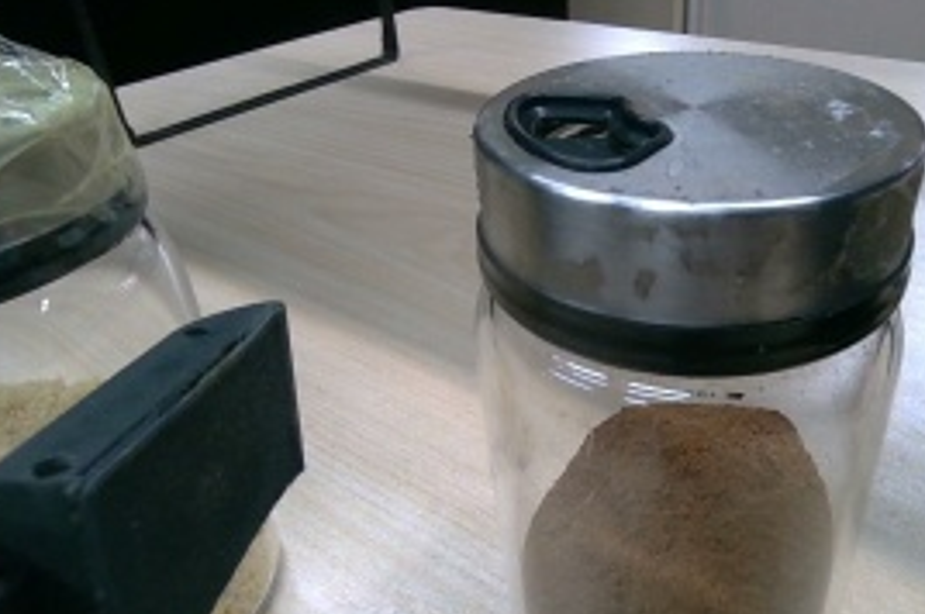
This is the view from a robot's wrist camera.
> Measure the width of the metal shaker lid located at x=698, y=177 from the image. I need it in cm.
Roughly 4.8 centimeters.
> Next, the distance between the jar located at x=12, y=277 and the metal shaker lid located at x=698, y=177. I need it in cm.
Around 9.2 centimeters, point to point.
